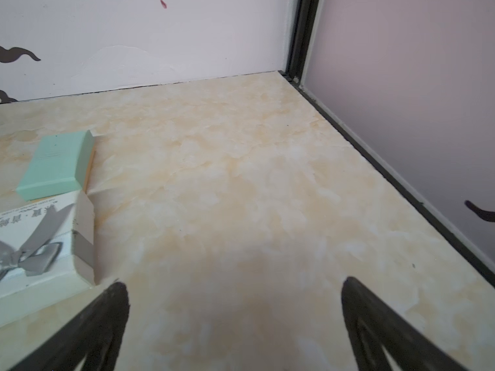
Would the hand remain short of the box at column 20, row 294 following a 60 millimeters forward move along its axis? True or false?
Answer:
False.
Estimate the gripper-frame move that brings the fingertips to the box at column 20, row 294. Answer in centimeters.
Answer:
Left: 14 centimeters, down: 4 centimeters and forward: 3 centimeters.
